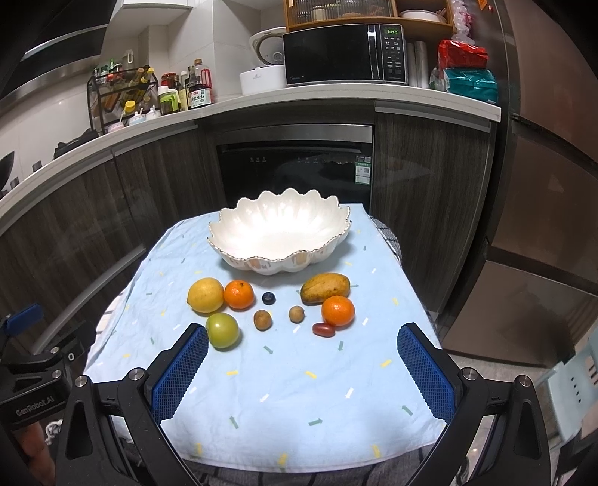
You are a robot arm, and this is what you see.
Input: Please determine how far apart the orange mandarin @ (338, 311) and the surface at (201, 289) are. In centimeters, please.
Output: 20.3 cm.
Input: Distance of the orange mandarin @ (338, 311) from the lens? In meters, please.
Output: 0.293 m.
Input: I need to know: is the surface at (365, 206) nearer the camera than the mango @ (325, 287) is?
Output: No.
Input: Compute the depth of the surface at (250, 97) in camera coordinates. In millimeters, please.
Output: 577 mm.
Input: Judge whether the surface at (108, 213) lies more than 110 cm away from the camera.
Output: No.
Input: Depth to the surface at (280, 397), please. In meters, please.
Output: 0.229 m.
